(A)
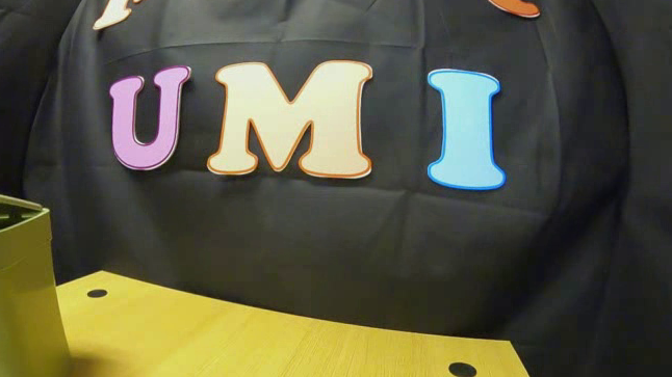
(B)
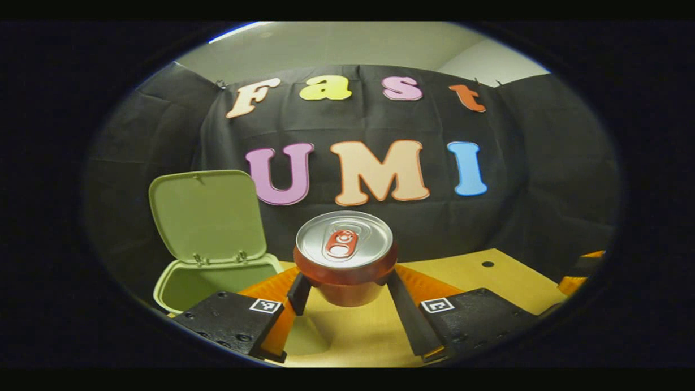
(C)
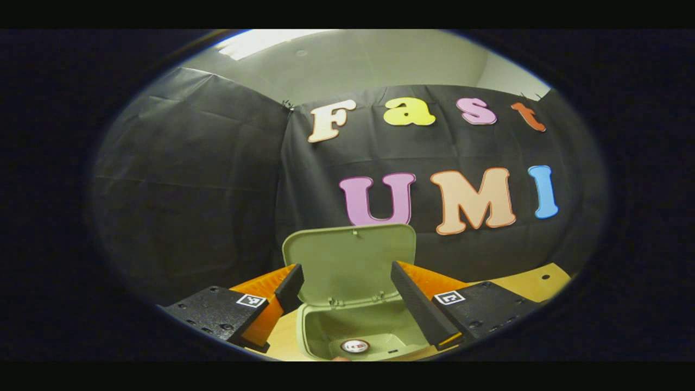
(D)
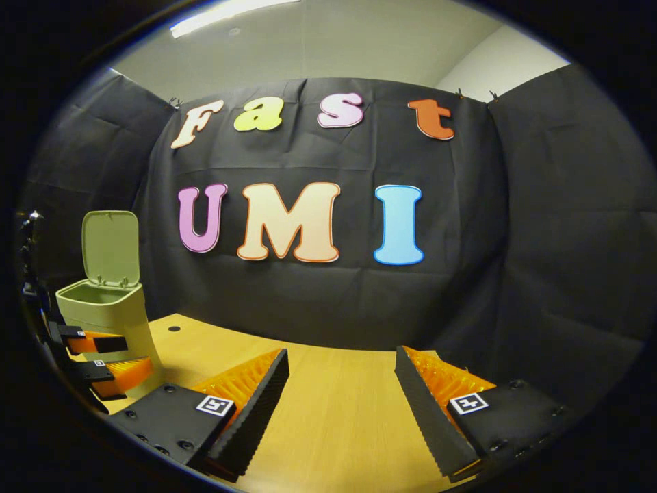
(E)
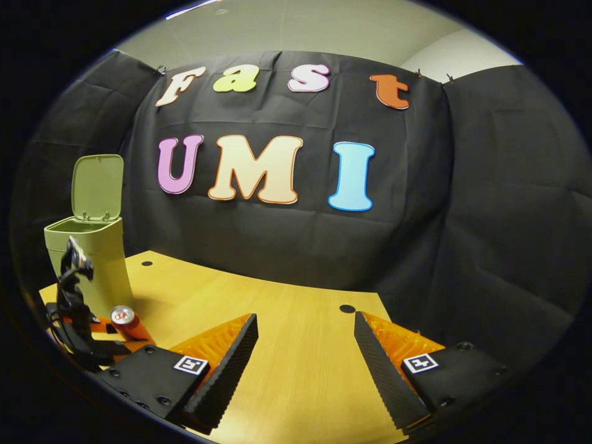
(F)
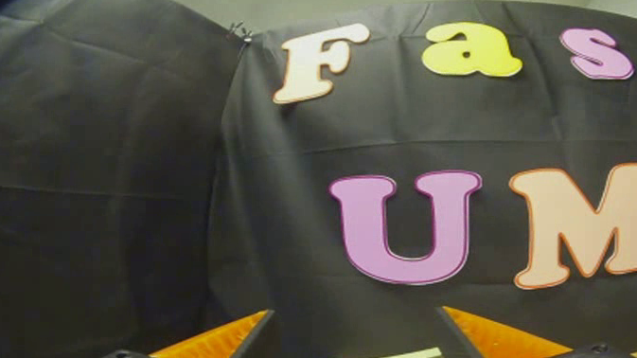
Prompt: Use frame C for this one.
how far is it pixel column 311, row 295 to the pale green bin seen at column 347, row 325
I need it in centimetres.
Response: 12.0 centimeters

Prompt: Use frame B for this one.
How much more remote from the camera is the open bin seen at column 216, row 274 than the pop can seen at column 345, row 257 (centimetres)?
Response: 13.7 centimeters

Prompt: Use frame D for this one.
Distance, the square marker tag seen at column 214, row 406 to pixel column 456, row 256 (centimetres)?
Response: 74.5 centimeters

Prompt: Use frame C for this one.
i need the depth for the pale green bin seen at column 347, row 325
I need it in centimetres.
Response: 24.5 centimeters

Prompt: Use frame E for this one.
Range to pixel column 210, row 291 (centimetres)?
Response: 58.4 centimeters

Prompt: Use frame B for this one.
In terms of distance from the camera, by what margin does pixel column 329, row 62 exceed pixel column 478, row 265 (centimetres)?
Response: 19.3 centimeters

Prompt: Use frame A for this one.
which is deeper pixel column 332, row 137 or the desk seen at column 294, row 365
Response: Pixel column 332, row 137

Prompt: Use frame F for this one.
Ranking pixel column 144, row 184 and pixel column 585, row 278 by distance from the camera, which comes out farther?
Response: Pixel column 144, row 184

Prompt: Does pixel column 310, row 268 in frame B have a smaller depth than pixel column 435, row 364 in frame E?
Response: No

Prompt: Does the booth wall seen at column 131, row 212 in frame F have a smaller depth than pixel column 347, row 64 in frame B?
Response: Yes

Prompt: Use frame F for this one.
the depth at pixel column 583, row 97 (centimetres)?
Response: 44.6 centimeters

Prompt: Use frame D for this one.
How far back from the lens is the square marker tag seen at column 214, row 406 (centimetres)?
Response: 6.0 centimeters

